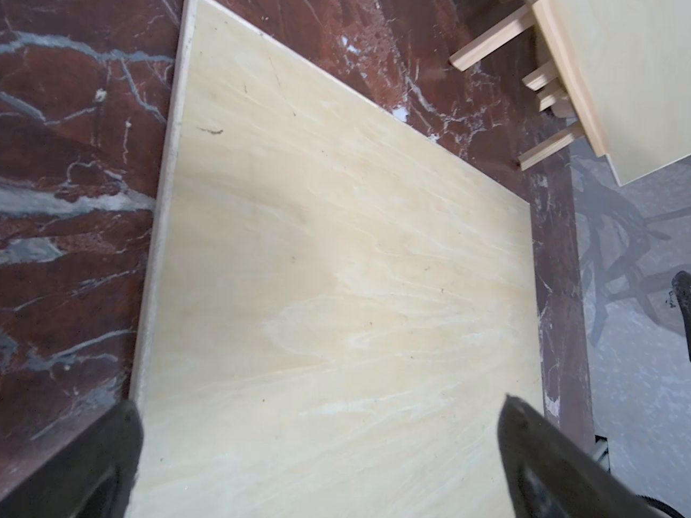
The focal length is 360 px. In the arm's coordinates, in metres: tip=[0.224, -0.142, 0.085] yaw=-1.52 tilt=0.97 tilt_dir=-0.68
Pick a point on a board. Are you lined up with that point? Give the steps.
Board: at (338, 339)
Going straight down, the gripper lands at: (196, 374)
Offset right in the image ≈ 0.082 m
Offset up in the image ≈ 0.005 m
Image right, in the arm's axes = (cos(yaw), sin(yaw)) = (cos(-1.52), sin(-1.52)) = (0.051, -0.999)
Image up, in the arm's axes = (-sin(yaw), cos(yaw)) = (0.999, 0.051)
Move = offset right · image right + offset up · image up = 0.082 · (0.051, -0.999) + 0.005 · (0.999, 0.051) = (0.009, -0.082) m
Target = tip + move = (0.224, -0.142) + (0.009, -0.082) = (0.233, -0.224) m
Length of the move = √(0.009² + (-0.082)²) = 0.082 m
Lined up (within 0.02 m)? 0.082 ≥ 0.02, so no
